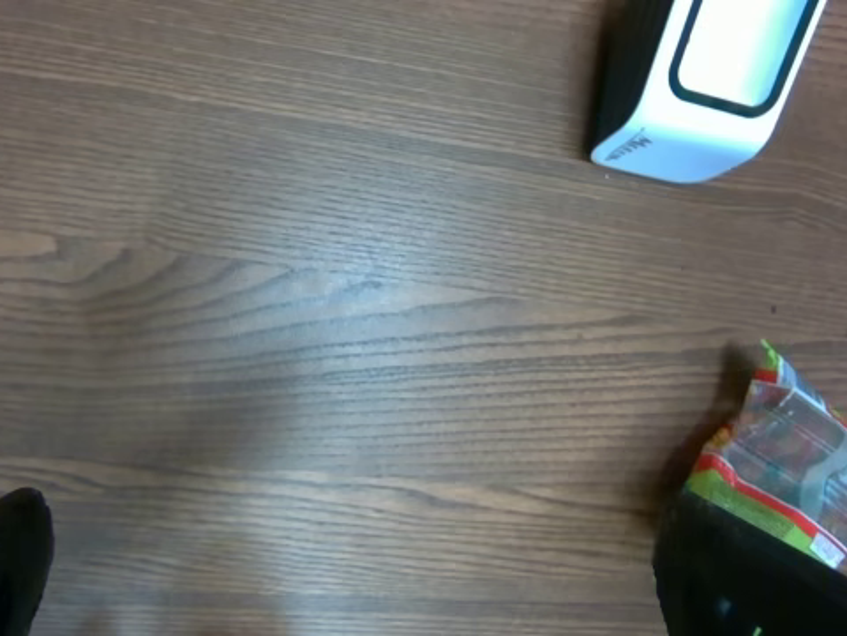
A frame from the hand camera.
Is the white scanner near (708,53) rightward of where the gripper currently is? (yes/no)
Yes.
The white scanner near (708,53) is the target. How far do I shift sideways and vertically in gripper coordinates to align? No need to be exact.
20 cm right, 7 cm up.
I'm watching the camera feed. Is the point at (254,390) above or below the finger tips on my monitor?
Above.
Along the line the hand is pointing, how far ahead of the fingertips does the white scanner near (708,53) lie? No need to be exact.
28 cm.
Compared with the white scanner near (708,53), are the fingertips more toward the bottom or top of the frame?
Bottom.
